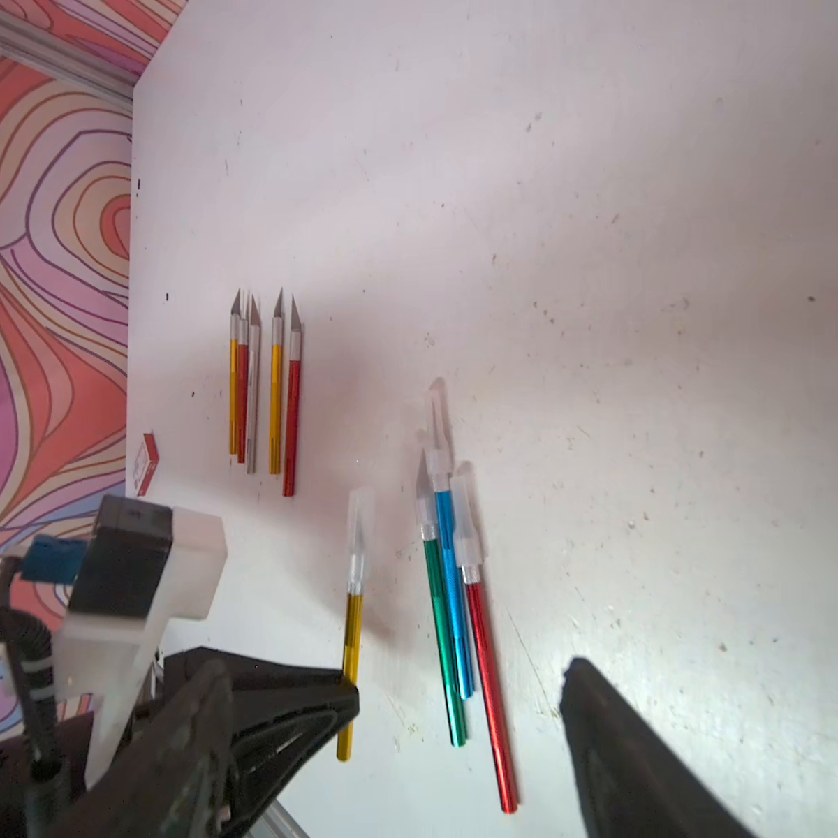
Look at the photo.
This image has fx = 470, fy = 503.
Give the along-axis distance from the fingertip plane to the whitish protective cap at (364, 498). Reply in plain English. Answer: The gripper's remaining advance to be level with the whitish protective cap at (364, 498) is 17.9 centimeters.
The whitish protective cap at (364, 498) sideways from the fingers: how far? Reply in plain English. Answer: Relative to the jaws, the side-to-side position of the whitish protective cap at (364, 498) is 2.5 centimeters left.
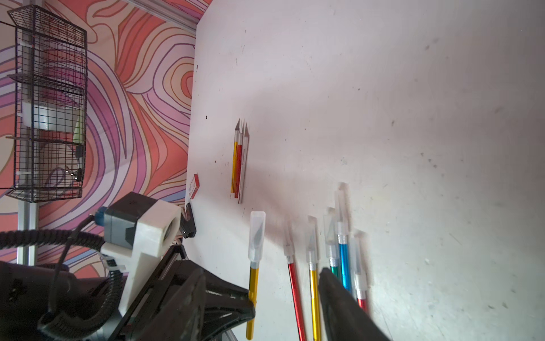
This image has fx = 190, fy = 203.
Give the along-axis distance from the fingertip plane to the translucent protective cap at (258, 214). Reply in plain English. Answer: The gripper's remaining advance to be level with the translucent protective cap at (258, 214) is 6.9 centimeters.
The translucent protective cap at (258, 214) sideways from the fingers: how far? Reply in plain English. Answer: Relative to the jaws, the side-to-side position of the translucent protective cap at (258, 214) is 0.6 centimeters left.
